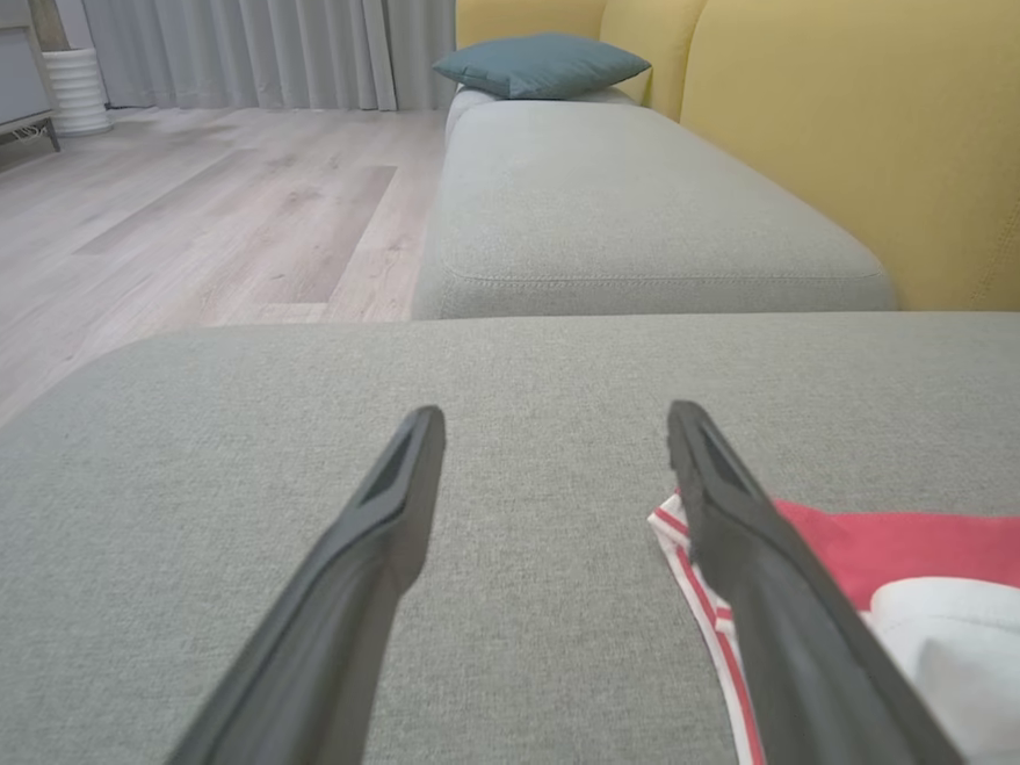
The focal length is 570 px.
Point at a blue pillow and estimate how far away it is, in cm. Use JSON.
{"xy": [541, 64], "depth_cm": 154.0}
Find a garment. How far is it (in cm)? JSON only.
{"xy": [970, 534], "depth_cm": 23.3}
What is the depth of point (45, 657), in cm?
20.0
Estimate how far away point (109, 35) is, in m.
3.047
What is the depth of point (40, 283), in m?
1.276
